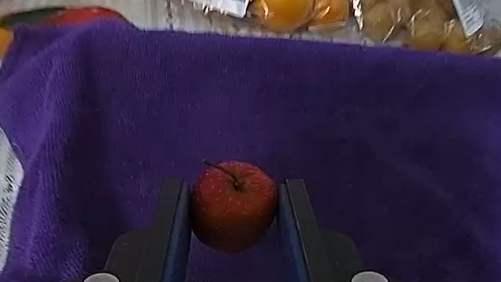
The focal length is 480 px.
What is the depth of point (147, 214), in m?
0.178
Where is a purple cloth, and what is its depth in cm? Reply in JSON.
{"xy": [466, 183], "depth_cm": 22.2}
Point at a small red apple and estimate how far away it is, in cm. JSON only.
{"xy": [232, 193], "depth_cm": 11.2}
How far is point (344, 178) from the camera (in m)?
0.212
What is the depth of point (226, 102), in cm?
21.4
